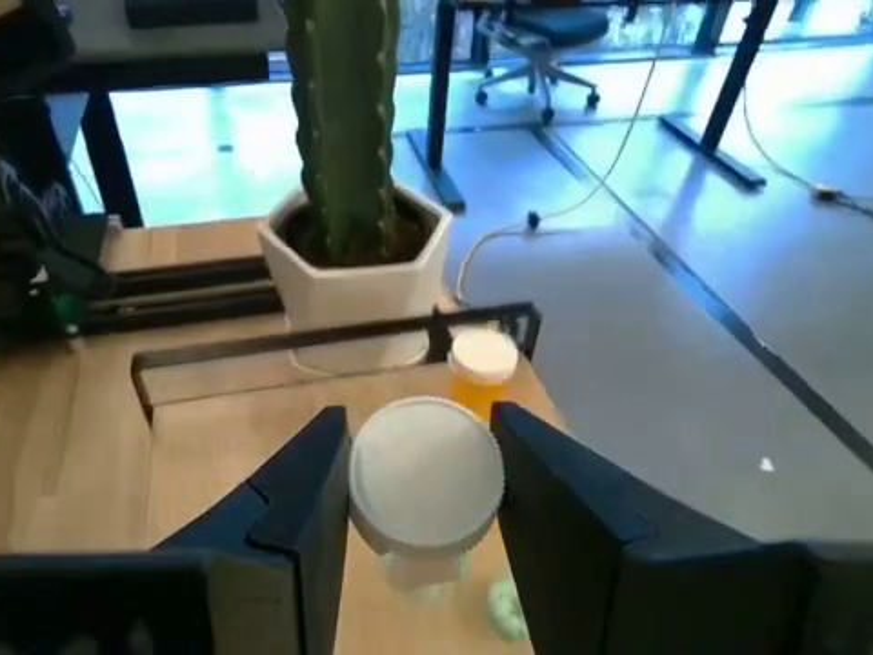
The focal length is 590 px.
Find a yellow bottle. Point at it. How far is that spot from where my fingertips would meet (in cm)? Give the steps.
Where the fingertips would meet: pixel (426, 428), depth ~ 10.9 cm
Yellow bottle: pixel (484, 353), depth ~ 23.7 cm
Forward = object depth - fingertip depth = 23.7 - 10.9 = 12.8 cm
Right of the fingertips ~ 3.6 cm
Down from the fingertips ~ -0.8 cm
Distance = sqrt(forward**2 + right**2 + down**2) = sqrt(12.8**2 + 3.6**2 + (-0.8)**2) = 13.3 cm
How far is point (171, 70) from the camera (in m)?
0.770
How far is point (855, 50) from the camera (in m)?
3.993
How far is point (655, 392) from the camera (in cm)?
166.3
